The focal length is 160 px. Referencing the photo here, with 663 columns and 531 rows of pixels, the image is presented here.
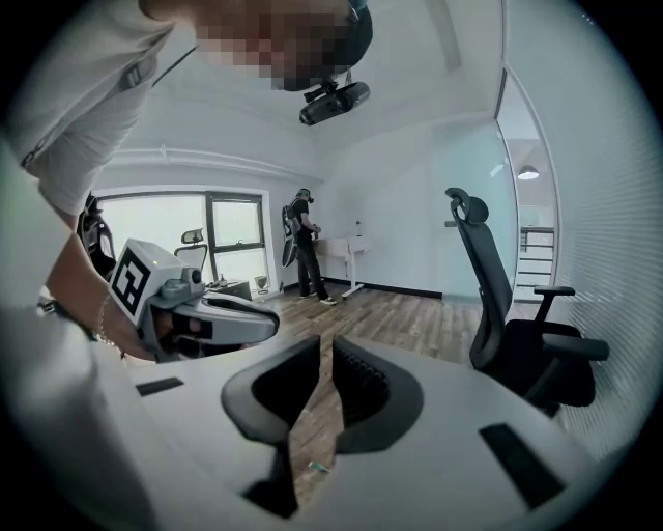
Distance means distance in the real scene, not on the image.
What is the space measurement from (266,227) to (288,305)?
4.716 ft

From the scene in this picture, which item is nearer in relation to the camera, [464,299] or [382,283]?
[464,299]

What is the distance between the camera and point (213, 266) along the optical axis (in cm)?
212.4

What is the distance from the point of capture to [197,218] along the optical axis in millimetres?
1913

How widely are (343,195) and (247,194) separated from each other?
5.736 feet

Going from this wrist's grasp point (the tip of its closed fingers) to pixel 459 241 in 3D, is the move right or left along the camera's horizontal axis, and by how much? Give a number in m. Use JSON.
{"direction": "right", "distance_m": 1.644}

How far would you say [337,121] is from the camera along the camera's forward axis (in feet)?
8.384

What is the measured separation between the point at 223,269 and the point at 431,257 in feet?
10.532

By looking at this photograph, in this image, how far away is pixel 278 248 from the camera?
8.880ft

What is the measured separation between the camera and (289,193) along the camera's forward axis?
9.159 ft

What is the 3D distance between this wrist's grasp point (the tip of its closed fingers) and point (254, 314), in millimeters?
97

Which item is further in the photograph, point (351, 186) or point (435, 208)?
point (351, 186)

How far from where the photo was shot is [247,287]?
1765 mm

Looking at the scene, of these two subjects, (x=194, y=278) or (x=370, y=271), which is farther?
(x=370, y=271)

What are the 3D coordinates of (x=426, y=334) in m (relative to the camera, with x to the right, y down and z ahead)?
(0.895, 0.703, 1.270)

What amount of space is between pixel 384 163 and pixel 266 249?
2.511 meters

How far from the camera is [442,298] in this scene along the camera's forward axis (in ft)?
6.292

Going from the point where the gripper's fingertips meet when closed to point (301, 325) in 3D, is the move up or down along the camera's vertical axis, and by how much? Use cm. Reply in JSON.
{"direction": "down", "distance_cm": 68.1}

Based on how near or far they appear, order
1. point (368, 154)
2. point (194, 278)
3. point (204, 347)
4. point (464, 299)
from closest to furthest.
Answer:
point (204, 347) → point (194, 278) → point (464, 299) → point (368, 154)

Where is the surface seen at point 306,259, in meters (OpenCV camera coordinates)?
(-0.407, -0.017, 2.364)

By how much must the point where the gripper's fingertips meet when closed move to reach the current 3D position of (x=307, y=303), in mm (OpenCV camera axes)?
(-379, 595, 2193)

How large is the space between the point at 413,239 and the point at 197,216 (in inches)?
130.10

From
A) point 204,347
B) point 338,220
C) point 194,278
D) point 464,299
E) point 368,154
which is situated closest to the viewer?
point 204,347

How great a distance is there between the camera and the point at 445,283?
6.144 feet

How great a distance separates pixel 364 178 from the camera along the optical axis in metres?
2.426

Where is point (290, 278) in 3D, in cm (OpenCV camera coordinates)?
(-82.6, 34.7, 298.4)

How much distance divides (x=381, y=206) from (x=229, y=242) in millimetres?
2571
